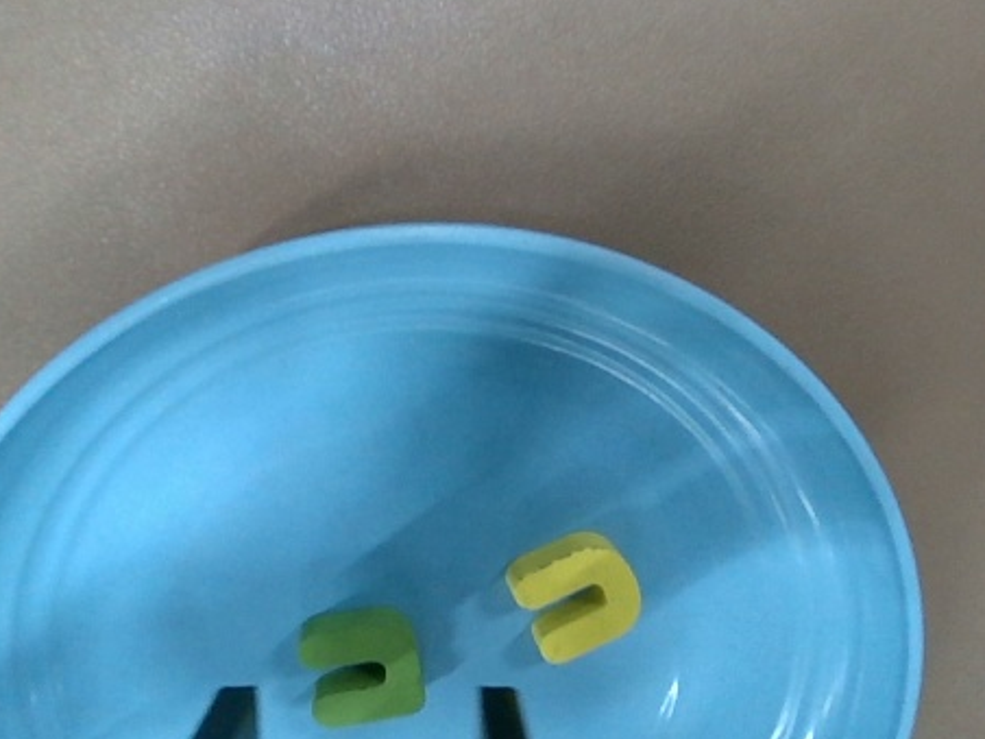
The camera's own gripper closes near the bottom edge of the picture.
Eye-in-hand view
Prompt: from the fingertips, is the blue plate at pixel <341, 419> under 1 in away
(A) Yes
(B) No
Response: B

